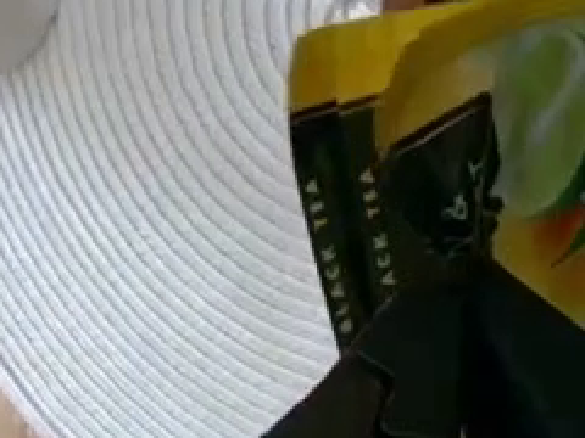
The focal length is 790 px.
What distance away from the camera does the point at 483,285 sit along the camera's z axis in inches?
3.67

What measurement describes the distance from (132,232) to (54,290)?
1.58 inches

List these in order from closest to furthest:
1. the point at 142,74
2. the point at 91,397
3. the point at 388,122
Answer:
the point at 388,122 < the point at 142,74 < the point at 91,397

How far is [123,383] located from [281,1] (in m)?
0.131

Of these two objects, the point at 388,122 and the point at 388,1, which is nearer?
the point at 388,122

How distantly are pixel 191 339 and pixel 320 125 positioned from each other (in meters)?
0.152

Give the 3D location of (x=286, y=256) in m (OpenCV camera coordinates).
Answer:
(-0.001, 0.010, 0.210)

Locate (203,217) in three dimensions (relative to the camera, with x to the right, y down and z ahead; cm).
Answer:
(-2.3, -0.1, 22.0)

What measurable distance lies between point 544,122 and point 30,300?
0.648 ft

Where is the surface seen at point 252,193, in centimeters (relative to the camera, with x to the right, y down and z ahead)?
(-1.0, -0.7, 21.0)

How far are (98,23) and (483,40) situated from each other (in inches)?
5.56

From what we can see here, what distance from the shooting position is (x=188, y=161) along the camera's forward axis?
0.712ft

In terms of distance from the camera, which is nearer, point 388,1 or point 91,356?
point 388,1

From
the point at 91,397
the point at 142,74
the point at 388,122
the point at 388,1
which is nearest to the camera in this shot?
the point at 388,122

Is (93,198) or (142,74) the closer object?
(142,74)

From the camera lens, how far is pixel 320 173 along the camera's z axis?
3.77 inches

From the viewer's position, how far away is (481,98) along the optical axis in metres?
0.104

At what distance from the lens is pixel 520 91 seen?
0.351ft

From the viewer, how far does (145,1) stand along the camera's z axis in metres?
0.208

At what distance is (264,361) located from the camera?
0.735 feet

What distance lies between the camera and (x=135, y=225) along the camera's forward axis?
0.762ft

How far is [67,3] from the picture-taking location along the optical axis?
221 millimetres

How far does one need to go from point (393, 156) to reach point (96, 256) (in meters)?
0.163
